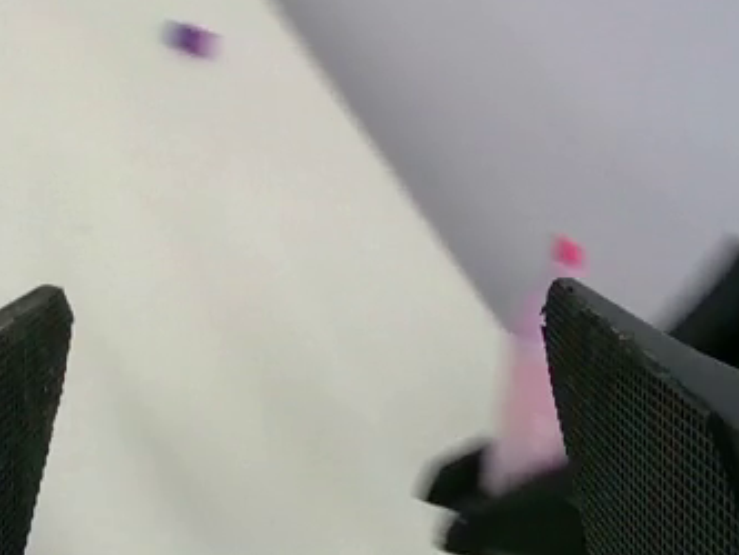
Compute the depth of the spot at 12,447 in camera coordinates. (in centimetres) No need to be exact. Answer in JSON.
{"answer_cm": 12}
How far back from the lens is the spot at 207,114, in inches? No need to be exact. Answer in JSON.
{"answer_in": 27}
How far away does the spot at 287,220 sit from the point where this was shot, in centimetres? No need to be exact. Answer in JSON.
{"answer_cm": 68}
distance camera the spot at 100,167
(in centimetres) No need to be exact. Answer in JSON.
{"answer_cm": 57}
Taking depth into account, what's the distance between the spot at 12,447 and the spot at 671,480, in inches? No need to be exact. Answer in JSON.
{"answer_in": 3}
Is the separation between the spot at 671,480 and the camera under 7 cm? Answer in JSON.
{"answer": false}
